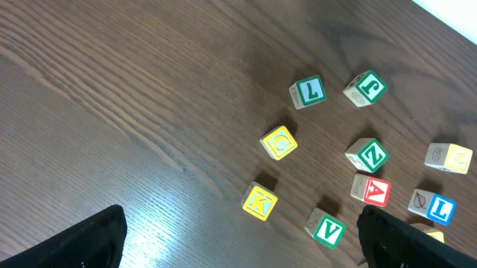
**Question:** Suppose the picture is drawn on a screen starting at its top row. Which shows up first, the yellow-faced cube near (279, 142) or the light-wood cube near (367, 88)?
**Answer:** the light-wood cube

**Question:** Picture a shutter sliding down over the image from the top. Which gets covered first: the light-wood cube near (367, 88) or the yellow-faced cube near (279, 142)?
**Answer:** the light-wood cube

**Question:** To move the view from the light-wood cube near (367, 88) over to the yellow-faced cube near (279, 142), should the camera pan left or right?
**Answer:** left

